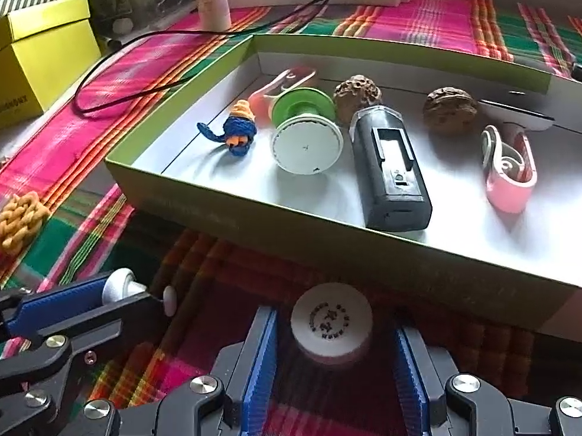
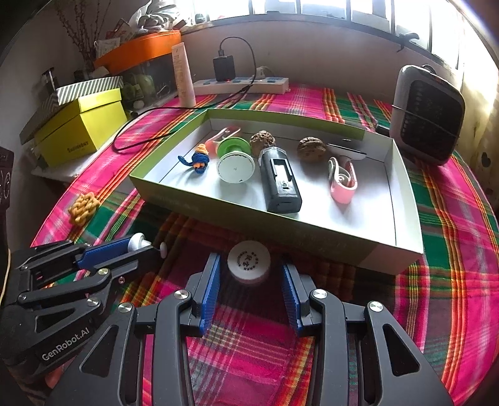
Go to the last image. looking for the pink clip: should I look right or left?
Right.
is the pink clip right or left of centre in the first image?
Right.
